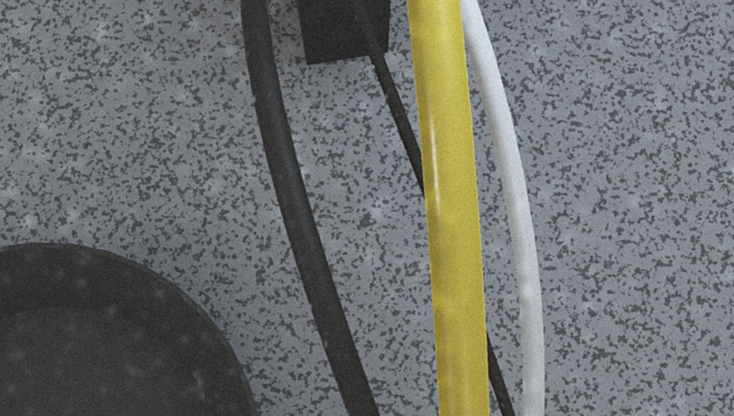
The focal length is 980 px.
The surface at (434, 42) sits 249 millimeters from the camera.
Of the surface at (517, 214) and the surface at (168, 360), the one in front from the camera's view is the surface at (517, 214).
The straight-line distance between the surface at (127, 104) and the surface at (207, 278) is 119 millimeters.
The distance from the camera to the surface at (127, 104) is 593 millimeters.
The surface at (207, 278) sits 562 millimeters from the camera.
